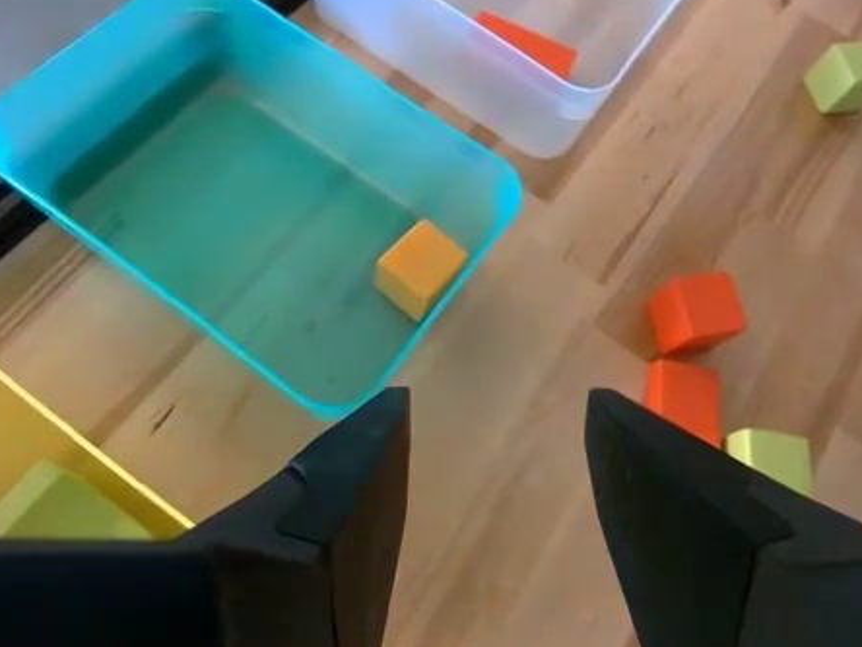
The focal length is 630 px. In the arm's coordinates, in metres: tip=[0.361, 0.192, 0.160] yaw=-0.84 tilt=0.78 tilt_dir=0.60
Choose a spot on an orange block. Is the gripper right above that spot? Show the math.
Orange block: at (420, 265)
Spot straight below the gripper: (427, 522)
Gap right in the picture ≈ -0.008 m
Gap up in the picture ≈ 0.104 m
Picture right, in the arm's axes = (cos(yaw), sin(yaw)) = (cos(-0.84), sin(-0.84)) = (0.667, -0.745)
Picture up, in the arm's axes = (-sin(yaw), cos(yaw)) = (0.745, 0.667)
Move = gap right · picture right + gap up · picture up = -0.008 · (0.667, -0.745) + 0.104 · (0.745, 0.667) = (0.072, 0.075) m
Goal = tip + move = (0.361, 0.192) + (0.072, 0.075) = (0.433, 0.267) m
Distance to move = √(0.072² + 0.075²) = 0.104 m
Lined up (within 0.02 m)? 0.104 ≥ 0.02, so no
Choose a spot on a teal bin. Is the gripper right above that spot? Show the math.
Teal bin: at (466, 150)
Spot straight below the gripper: (427, 522)
Gap right in the picture ≈ 0.009 m
Gap up in the picture ≈ 0.141 m
Picture right, in the arm's axes = (cos(yaw), sin(yaw)) = (cos(-0.84), sin(-0.84)) = (0.667, -0.745)
Picture up, in the arm's axes = (-sin(yaw), cos(yaw)) = (0.745, 0.667)
Move = gap right · picture right + gap up · picture up = 0.009 · (0.667, -0.745) + 0.141 · (0.745, 0.667) = (0.111, 0.087) m
Goal = tip + move = (0.361, 0.192) + (0.111, 0.087) = (0.472, 0.279) m
Distance to move = √(0.111² + 0.087²) = 0.141 m
Lined up (within 0.02 m)? 0.141 ≥ 0.02, so no
